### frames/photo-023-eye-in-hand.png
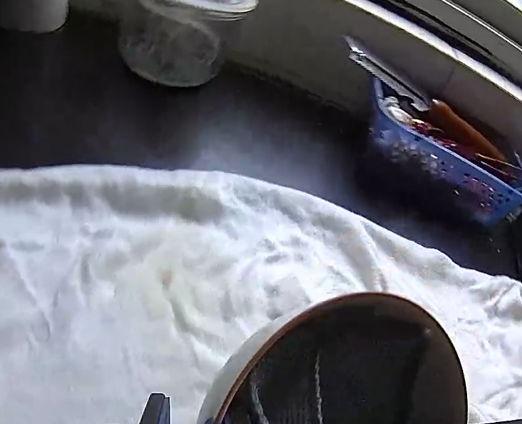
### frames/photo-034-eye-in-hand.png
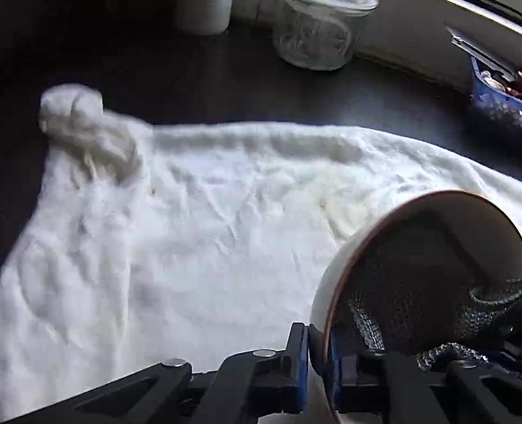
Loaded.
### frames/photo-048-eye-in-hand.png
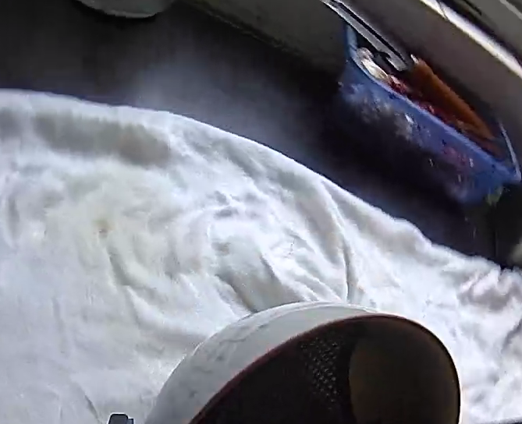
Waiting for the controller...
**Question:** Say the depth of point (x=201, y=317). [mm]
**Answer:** 253 mm.

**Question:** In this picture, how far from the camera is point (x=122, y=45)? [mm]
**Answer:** 371 mm.

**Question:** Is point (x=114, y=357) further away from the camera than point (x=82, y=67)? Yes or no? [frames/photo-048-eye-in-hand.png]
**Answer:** No.

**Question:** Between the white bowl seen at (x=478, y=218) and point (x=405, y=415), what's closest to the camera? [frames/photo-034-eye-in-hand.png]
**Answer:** Point (x=405, y=415).

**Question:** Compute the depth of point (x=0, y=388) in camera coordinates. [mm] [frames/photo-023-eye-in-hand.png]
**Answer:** 178 mm.

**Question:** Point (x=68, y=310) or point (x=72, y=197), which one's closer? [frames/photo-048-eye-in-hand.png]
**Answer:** Point (x=68, y=310).

